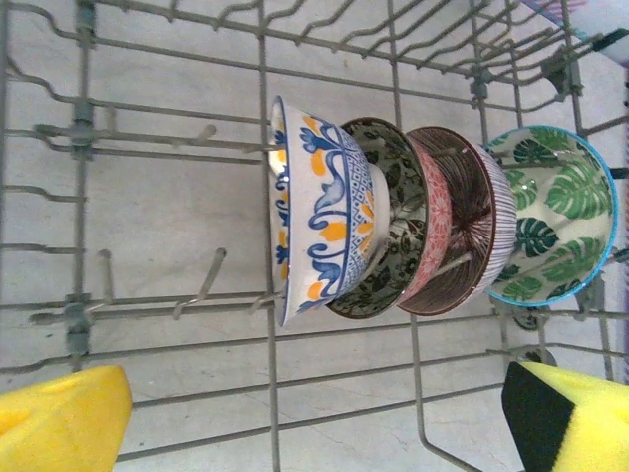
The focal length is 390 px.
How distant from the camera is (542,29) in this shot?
0.46m

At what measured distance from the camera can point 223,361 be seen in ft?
0.87

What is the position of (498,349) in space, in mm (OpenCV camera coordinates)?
(170, 105, 360)

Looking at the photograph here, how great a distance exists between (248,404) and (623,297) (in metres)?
0.47

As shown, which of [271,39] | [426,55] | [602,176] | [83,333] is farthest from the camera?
[426,55]

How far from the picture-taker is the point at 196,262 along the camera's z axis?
0.27 metres

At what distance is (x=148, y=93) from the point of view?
27.0 centimetres

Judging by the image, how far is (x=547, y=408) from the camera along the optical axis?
0.254ft

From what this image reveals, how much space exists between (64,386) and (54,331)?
7.31 inches

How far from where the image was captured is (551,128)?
0.25 m

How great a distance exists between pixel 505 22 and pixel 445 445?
16.06 inches

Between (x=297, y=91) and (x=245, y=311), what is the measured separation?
0.580 ft

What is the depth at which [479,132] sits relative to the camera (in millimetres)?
359

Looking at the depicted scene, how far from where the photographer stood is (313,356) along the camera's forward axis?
11.43 inches

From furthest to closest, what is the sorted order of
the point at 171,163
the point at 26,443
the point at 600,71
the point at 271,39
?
the point at 600,71, the point at 271,39, the point at 171,163, the point at 26,443

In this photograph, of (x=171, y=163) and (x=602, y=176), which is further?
(x=171, y=163)

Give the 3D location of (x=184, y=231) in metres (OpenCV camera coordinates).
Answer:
(-0.089, -0.003, 0.268)

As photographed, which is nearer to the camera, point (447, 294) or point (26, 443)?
point (26, 443)

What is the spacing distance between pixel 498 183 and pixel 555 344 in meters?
0.26

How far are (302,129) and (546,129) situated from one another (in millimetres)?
179

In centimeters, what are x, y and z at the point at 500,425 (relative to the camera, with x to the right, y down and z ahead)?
(16.7, 17.0, 34.9)

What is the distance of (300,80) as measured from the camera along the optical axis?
31.6 centimetres
